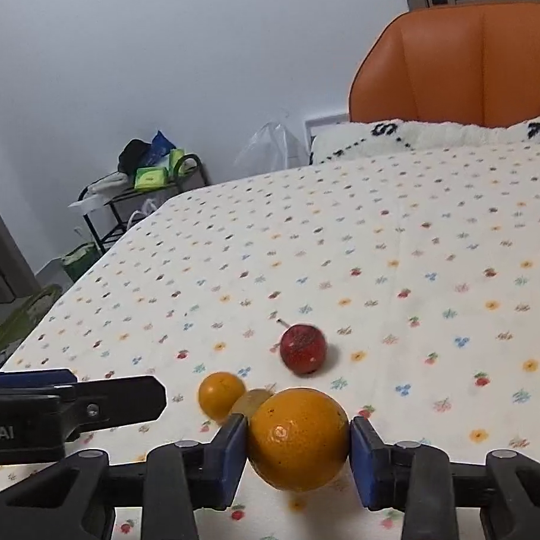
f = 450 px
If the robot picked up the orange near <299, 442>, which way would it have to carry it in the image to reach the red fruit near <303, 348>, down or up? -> up
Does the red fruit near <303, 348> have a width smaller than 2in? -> yes
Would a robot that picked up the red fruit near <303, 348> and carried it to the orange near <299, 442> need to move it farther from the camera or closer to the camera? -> closer
